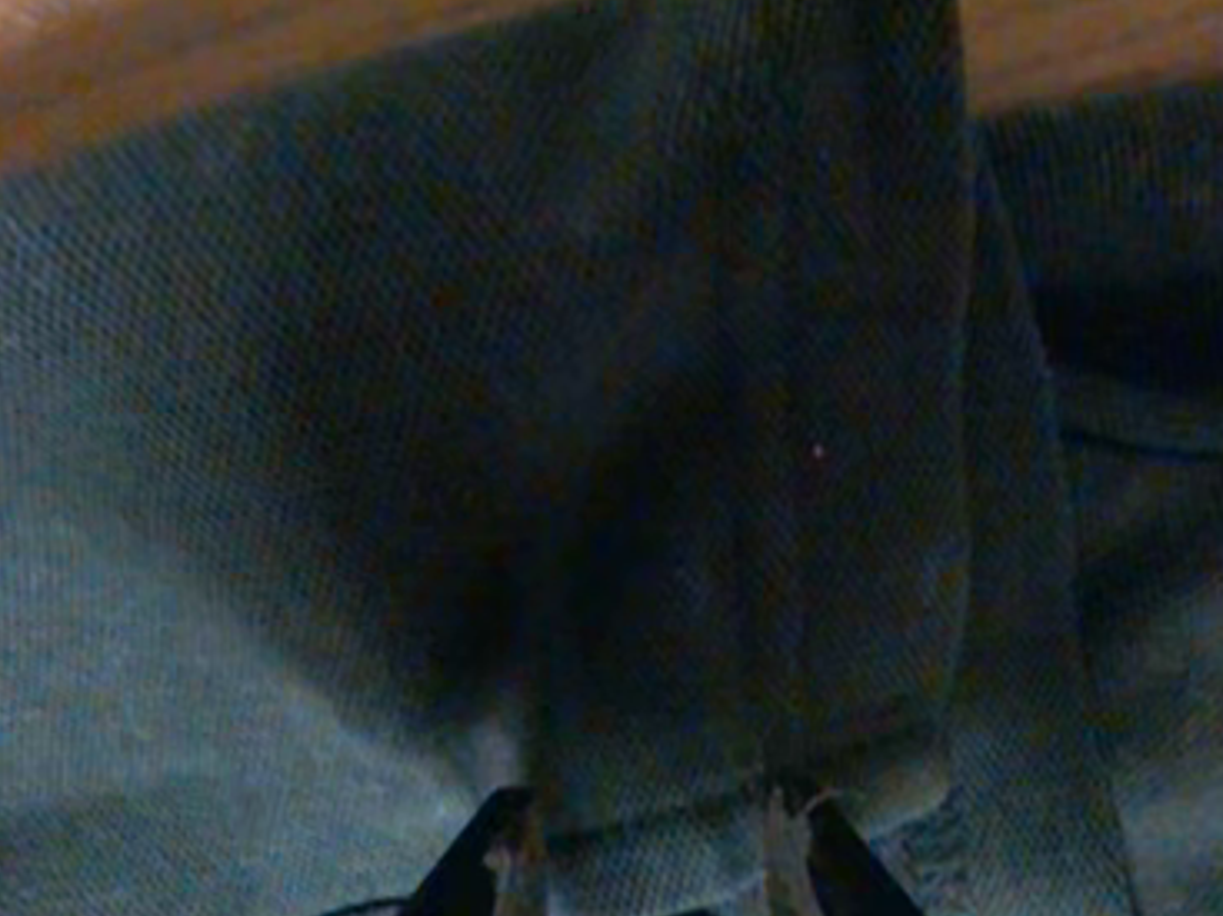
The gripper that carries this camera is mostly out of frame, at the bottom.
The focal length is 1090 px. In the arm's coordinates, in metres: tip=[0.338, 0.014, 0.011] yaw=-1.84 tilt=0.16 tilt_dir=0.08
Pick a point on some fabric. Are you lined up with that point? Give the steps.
Fabric: pixel (608, 418)
Going straight down, the gripper lands at: (646, 846)
Error right in the image ≈ -0.003 m
Error up in the image ≈ 0.038 m
Image right, in the arm's axes = (cos(yaw), sin(yaw)) = (cos(-1.84), sin(-1.84)) = (-0.266, -0.964)
Image up, in the arm's axes = (-sin(yaw), cos(yaw)) = (0.964, -0.266)
Move = error right · image right + error up · image up = -0.003 · (-0.266, -0.964) + 0.038 · (0.964, -0.266) = (0.037, -0.007) m
Goal = tip + move = (0.338, 0.014) + (0.037, -0.007) = (0.375, 0.007) m
Length of the move = √(0.037² + (-0.007)²) = 0.038 m
Lined up (within 0.02 m)? 0.038 ≥ 0.02, so no
